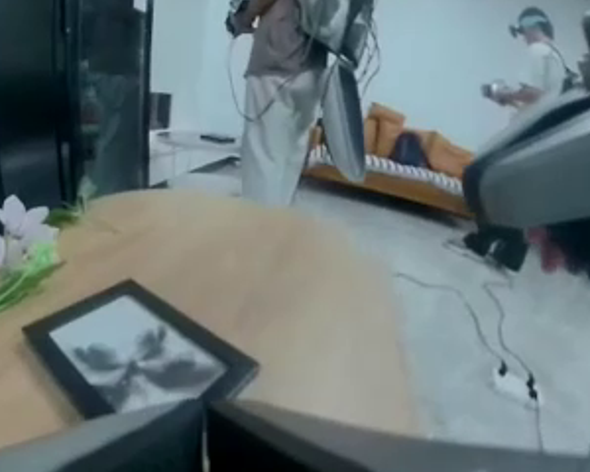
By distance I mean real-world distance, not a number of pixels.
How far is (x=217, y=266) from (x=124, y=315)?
140 millimetres

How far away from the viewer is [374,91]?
8.960 feet

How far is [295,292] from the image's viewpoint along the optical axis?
32.9cm

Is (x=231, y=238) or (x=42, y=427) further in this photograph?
(x=231, y=238)

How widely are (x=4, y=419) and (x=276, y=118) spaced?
3.550 feet

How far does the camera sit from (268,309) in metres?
0.285

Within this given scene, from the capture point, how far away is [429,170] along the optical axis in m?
2.517

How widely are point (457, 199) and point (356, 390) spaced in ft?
8.187

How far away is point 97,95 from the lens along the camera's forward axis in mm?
593

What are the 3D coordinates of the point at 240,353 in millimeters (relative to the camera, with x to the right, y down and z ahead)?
(-37, 87, 209)

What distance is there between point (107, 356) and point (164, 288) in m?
0.110

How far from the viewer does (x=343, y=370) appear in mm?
237

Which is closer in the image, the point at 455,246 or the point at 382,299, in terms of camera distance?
the point at 382,299

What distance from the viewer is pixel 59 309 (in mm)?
194

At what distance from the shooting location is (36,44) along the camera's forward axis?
416 mm

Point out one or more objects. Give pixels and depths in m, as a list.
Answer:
- black fridge [59,63]: 0.463 m
- person [297,30]: 0.923 m

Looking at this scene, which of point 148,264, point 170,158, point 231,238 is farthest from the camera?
point 170,158

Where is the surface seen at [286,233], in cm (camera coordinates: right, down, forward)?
(-1.3, -0.5, 47.4)
